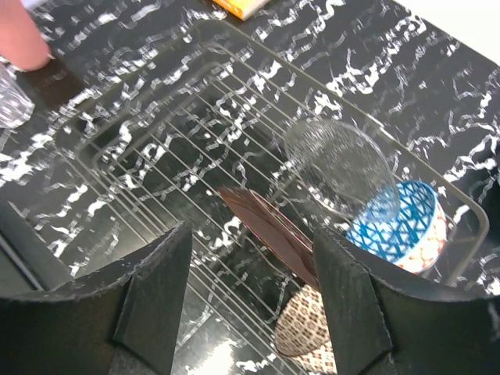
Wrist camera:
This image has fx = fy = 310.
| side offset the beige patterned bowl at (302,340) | 5.4 cm to the right |
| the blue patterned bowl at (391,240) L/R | right |
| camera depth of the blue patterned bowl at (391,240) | 36.5 cm |
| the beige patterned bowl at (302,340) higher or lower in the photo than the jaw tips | lower |
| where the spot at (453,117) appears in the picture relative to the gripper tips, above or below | above |
